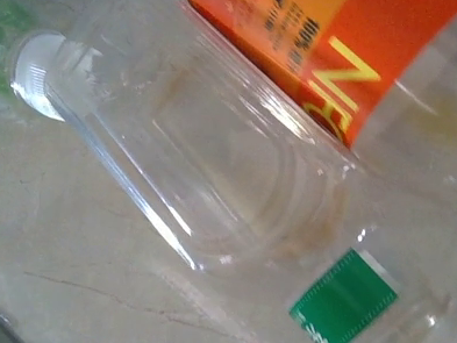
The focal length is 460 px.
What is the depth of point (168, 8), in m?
0.200
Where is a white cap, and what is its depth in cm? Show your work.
Position in the image: (38, 50)
Endpoints: (37, 111), (39, 33)
Size in pixels = sqrt((39 - 37)**2 + (111 - 33)**2) = 78 px
Real size ~ 3.0 cm
Depth = focal length * real size / size in pixels = 460 * 3.0 / 78 = 17.7 cm
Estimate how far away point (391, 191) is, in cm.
16.8
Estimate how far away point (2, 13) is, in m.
0.199
